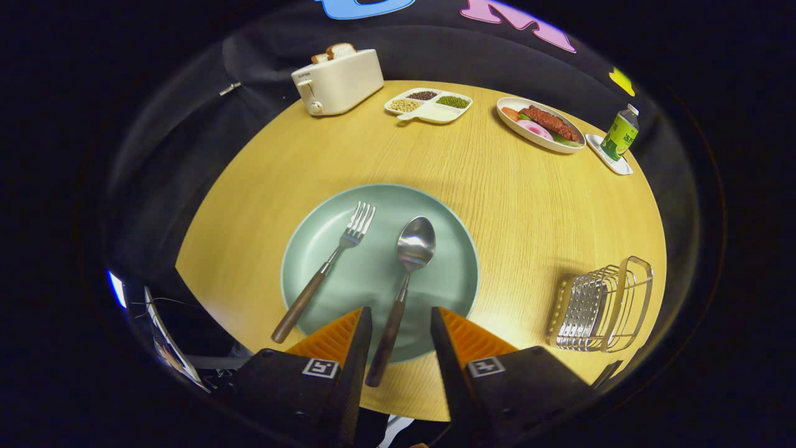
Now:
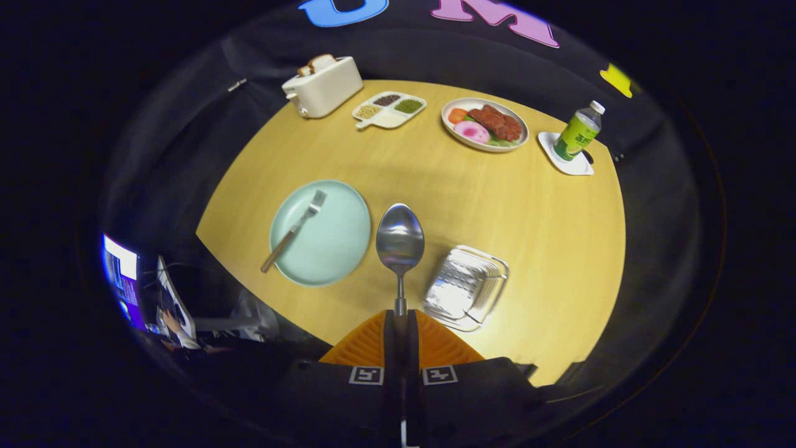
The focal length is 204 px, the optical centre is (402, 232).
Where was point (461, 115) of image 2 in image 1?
[514, 114]
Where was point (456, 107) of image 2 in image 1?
[505, 106]
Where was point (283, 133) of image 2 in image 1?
[288, 135]
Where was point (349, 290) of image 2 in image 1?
hidden
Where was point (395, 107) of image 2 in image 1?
[438, 101]
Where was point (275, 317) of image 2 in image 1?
hidden
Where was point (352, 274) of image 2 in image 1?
hidden
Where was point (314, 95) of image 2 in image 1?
[335, 82]
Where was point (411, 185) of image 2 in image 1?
[500, 190]
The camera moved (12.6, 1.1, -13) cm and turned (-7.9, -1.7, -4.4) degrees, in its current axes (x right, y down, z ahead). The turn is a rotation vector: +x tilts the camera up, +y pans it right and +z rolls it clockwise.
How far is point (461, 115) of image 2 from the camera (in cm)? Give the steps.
Same point in image 1: (514, 114)
Lens distortion: too large to triangulate
Depth ~ 39.1 cm
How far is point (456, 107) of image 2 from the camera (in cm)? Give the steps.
Same point in image 1: (505, 106)
Lens distortion: too large to triangulate
Depth ~ 40.0 cm
